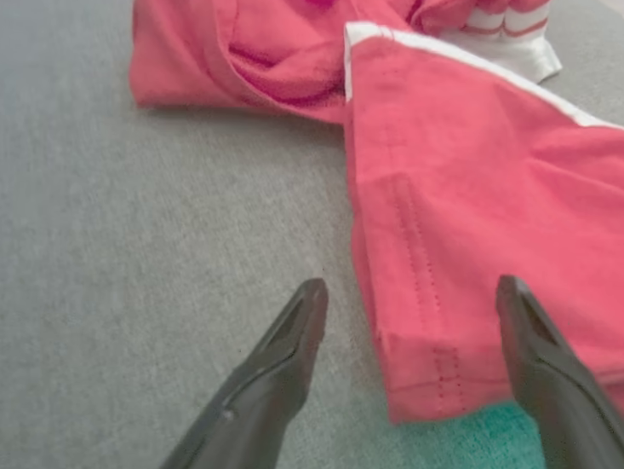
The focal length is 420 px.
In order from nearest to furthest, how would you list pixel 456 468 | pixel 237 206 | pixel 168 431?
pixel 456 468
pixel 168 431
pixel 237 206

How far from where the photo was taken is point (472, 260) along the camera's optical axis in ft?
0.368

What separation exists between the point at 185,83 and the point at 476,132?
4.74 inches

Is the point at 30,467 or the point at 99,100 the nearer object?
the point at 30,467

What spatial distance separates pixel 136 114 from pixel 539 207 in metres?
0.176

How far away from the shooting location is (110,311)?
0.495ft

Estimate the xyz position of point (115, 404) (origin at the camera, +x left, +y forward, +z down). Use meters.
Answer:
(0.056, 0.133, 0.050)

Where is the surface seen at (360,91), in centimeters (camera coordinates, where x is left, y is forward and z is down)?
(-1.8, 15.5, -5.2)

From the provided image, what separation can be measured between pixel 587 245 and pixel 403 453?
0.312 ft

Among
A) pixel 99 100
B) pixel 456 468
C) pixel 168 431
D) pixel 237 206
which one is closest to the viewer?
pixel 456 468

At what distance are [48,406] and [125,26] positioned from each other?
0.660ft

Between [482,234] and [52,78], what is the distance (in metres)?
0.218

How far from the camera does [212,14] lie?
0.594 feet

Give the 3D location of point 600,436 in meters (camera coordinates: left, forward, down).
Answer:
(-0.044, 0.055, 0.031)

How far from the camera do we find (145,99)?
0.648 ft

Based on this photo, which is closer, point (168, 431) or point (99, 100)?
point (168, 431)

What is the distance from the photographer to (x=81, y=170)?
190 millimetres

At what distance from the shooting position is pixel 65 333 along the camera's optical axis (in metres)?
0.150

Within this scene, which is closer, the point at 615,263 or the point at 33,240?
the point at 615,263

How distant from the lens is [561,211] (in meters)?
0.144

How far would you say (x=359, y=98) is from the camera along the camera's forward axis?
15.4 cm

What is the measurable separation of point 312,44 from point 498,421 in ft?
0.529

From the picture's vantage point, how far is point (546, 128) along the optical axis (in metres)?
0.164
